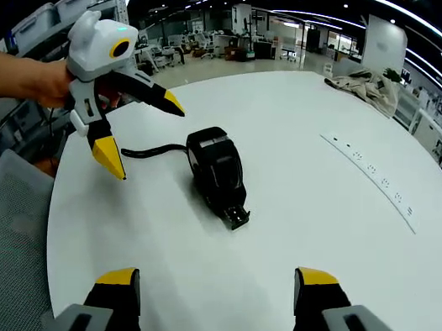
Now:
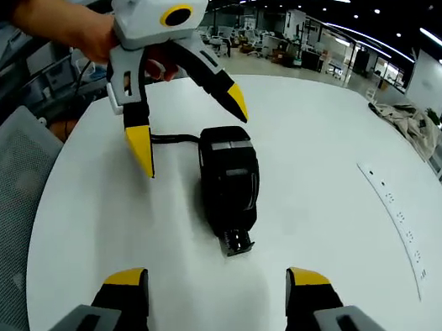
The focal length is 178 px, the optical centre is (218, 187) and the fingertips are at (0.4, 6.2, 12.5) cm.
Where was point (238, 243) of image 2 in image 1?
[237, 217]
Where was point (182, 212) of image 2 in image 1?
[185, 207]
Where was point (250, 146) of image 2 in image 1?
[228, 139]
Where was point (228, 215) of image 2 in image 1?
[224, 196]
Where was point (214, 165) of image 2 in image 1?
[204, 161]
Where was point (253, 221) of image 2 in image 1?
[244, 196]
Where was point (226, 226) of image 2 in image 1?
[224, 206]
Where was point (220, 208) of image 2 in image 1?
[217, 191]
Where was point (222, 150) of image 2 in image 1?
[208, 146]
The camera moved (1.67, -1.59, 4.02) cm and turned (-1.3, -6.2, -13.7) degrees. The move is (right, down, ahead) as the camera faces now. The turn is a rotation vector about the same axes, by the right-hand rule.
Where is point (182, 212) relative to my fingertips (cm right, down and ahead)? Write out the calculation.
In image 1: (185, 207)
Lens distortion: small
With the camera's turn undone = (185, 207) rotated by (1.3, 6.2, 13.7) degrees = (201, 197)
Disparity in x = 201 - 182 = 19 px
Pixels from centre = 201 - 218 = -17 px
Depth = (focal length × move right - pixels from centre × move ahead) / disparity = (178 × 1.67 - (-17) × 4.02) / 19 = (297.26 - (-68.34)) / 19 = 365.6 / 19 = 19.2 cm
Right of the camera ≈ -4.0 cm
Down from the camera ≈ 2.8 cm
Offset = (right, down, depth) - fingertips = (-4.0, 2.8, 19.2) - (0.4, 6.2, 12.5) = (-4.4, -3.4, 6.7) cm
Would the fingertips close on that exact spot? no
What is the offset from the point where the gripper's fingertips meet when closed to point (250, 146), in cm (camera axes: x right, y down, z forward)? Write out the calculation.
In image 1: (228, 139)
Lens distortion: small
With the camera's turn undone = (228, 139) rotated by (1.3, 6.2, 13.7) degrees = (259, 140)
Disparity in x = 259 - 250 = 9 px, too small to triangulate
Estimated depth ≈ 13.6 cm
Right of the camera = (x - centre x) × depth / focal length = (250 - 218) × 13.6 / 178 = 2.4 cm
Down from the camera = (y - centre y) × depth / focal length = (146 - 187) × 13.6 / 178 = -3.1 cm
Offset = (right, down, depth) - fingertips = (2.4, -3.1, 13.6) - (0.4, 6.2, 12.5) = (2.0, -9.3, 1.1) cm
Would the fingertips close on that exact spot? no
